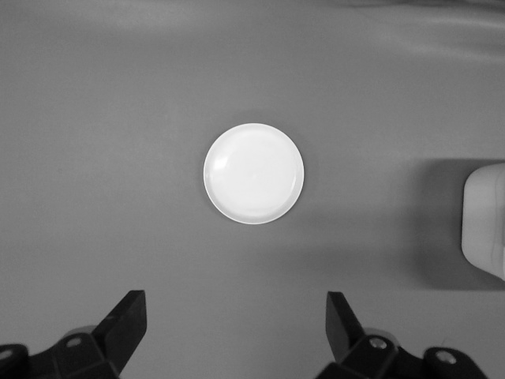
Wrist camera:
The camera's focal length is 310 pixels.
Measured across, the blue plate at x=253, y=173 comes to 19 cm.
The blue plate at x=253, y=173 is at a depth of 58 cm.
